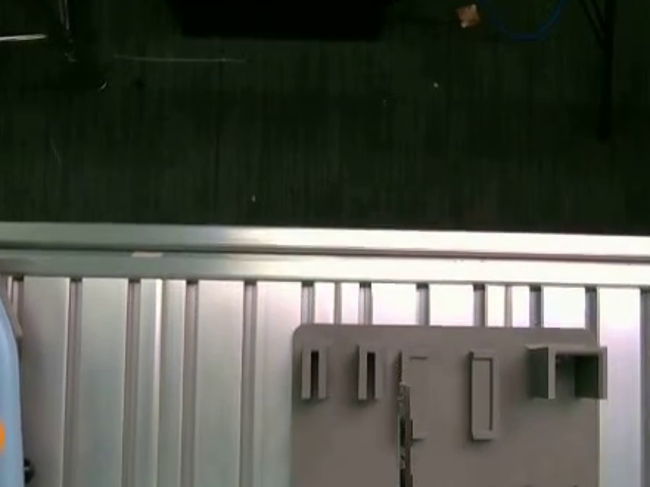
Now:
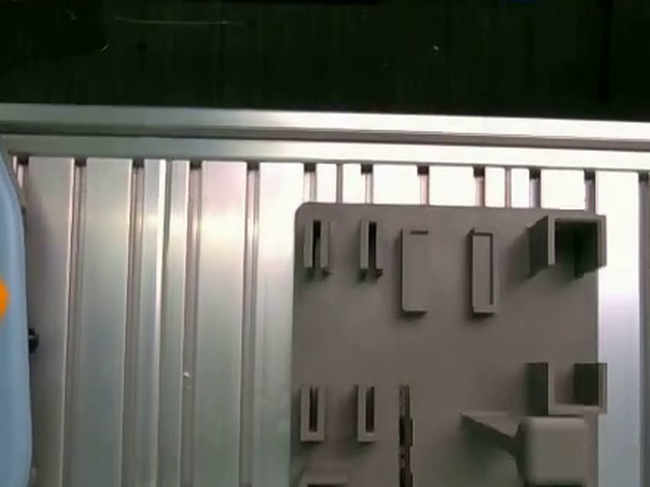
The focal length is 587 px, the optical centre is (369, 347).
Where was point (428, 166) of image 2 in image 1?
[427, 283]
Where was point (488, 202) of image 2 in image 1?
[488, 321]
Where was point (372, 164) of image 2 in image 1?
[370, 282]
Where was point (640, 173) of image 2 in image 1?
[642, 288]
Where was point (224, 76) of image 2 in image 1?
[223, 114]
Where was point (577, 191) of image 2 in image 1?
[578, 308]
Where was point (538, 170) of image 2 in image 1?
[539, 286]
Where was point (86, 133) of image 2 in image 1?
[81, 250]
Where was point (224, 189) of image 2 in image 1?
[221, 308]
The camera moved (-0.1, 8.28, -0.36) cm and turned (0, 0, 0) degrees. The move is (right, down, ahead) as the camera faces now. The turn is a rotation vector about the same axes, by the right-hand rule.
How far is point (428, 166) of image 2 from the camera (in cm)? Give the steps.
Same point in image 1: (427, 283)
Lens distortion: small
Without the rotation = (427, 283) rotated by (0, 0, 0) degrees = (427, 283)
Parallax in y = 283 - 166 = 117 px
Pixels from centre = 283 - 347 = -64 px
Depth = (focal length * move down - pixels from centre * move ahead) / parallax = (587 * 8.28 - (-64) * (-0.36)) / 117 = (4860.36 - 23.04) / 117 = 4837.32 / 117 = 41.3 cm
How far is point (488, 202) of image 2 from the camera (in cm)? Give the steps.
Same point in image 1: (488, 321)
Lens distortion: small
Without the rotation = (488, 321) rotated by (0, 0, 0) degrees = (488, 321)
Parallax in y = 321 - 202 = 119 px
Pixels from centre = 321 - 347 = -26 px
Depth = (focal length * move down - pixels from centre * move ahead) / parallax = (587 * 8.28 - (-26) * (-0.36)) / 119 = (4860.36 - 9.36) / 119 = 4851 / 119 = 40.8 cm
